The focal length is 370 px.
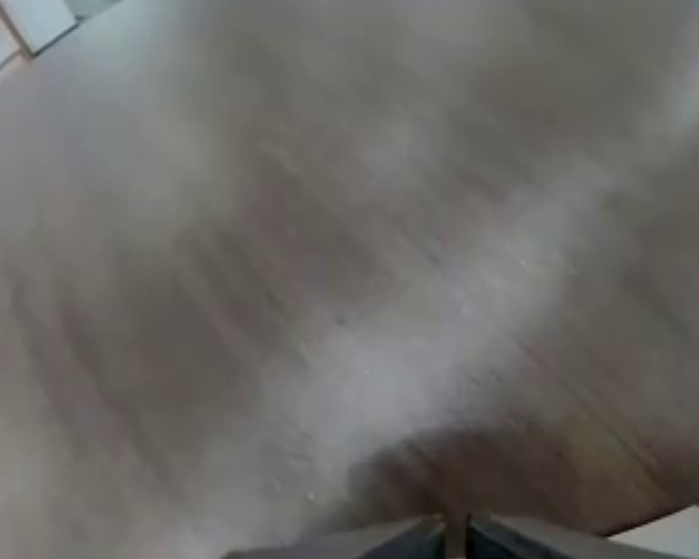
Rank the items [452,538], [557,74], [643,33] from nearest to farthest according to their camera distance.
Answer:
[452,538]
[557,74]
[643,33]

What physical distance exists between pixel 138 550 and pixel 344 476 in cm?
9.6

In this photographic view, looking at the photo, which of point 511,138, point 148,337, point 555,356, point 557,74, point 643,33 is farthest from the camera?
point 643,33

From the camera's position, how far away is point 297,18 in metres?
0.256

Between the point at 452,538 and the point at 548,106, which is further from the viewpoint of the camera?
the point at 548,106

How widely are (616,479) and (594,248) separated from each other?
0.375 ft

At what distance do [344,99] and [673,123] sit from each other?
23.1 centimetres

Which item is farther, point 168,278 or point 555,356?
point 168,278

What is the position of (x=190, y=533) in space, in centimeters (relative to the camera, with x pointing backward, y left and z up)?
(-12.8, 6.9, -9.7)

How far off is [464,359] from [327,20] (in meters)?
0.253

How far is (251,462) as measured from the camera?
138mm

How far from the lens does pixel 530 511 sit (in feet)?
0.380

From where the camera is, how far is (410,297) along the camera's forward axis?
159 millimetres

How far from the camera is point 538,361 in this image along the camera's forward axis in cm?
14.1

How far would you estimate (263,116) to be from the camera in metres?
0.212

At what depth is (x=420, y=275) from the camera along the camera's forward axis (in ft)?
0.533

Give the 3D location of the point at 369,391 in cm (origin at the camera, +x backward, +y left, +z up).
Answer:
(-14.4, -0.7, -4.4)

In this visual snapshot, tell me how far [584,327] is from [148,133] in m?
0.262

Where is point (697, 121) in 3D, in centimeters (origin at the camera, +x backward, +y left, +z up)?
(-20.0, -25.6, 13.8)

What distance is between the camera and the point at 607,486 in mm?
115

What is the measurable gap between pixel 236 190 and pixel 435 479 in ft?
0.538

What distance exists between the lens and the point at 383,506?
0.125m

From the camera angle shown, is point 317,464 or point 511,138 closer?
point 317,464
